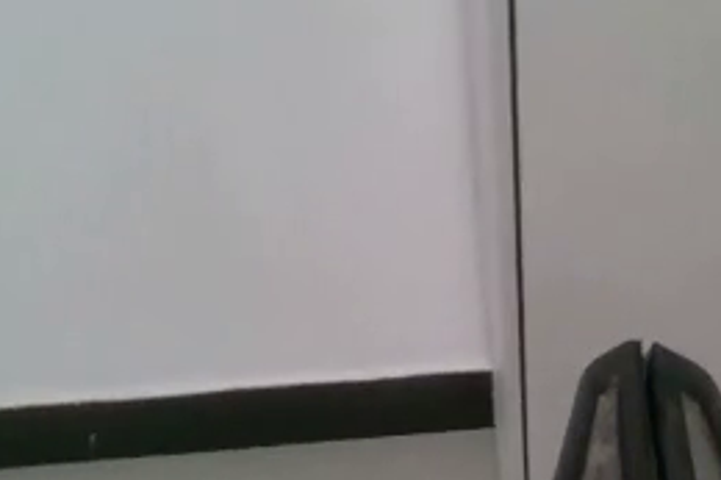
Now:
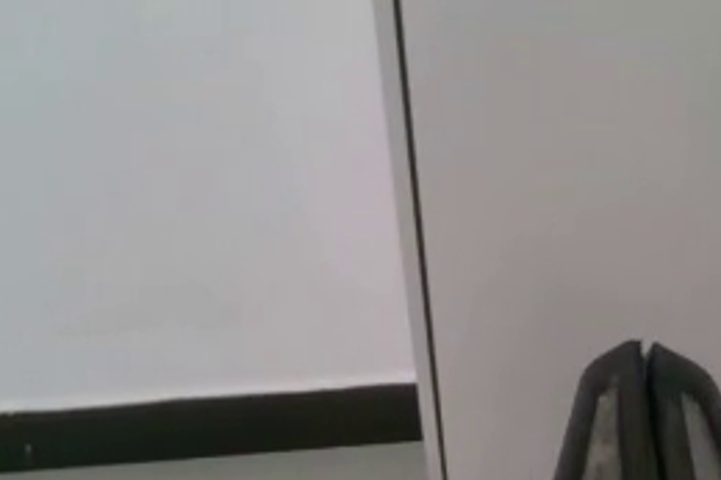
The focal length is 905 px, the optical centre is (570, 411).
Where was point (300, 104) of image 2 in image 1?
[371, 94]
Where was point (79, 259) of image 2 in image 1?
[149, 250]
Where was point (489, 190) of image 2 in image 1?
[589, 176]
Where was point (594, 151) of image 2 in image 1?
[692, 137]
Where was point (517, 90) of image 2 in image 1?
[621, 78]
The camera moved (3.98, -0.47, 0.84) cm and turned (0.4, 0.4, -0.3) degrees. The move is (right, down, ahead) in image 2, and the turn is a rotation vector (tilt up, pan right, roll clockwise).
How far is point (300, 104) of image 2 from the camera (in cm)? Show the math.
In image 1: (371, 94)
Lens distortion: small
Without the rotation = (371, 94) rotated by (-0.4, -0.4, 0.3) degrees = (367, 100)
Parallax in x = 367 - 300 = 67 px
Pixels from centre = 367 - 570 = -203 px
Depth = (focal length * move right - pixels from centre * move ahead) / parallax = (905 * 3.98 - (-203) * 0.84) / 67 = (3601.9 - (-170.52)) / 67 = 3772.42 / 67 = 56.3 cm
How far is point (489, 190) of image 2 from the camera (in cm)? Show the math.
In image 1: (589, 176)
Lens distortion: small
Without the rotation = (589, 176) rotated by (-0.4, -0.4, 0.3) degrees = (584, 183)
Parallax in x = 584 - 489 = 95 px
Pixels from centre = 584 - 570 = 14 px
Depth = (focal length * move right - pixels from centre * move ahead) / parallax = (905 * 3.98 - 14 * 0.84) / 95 = (3601.9 - 11.76) / 95 = 3590.14 / 95 = 37.8 cm
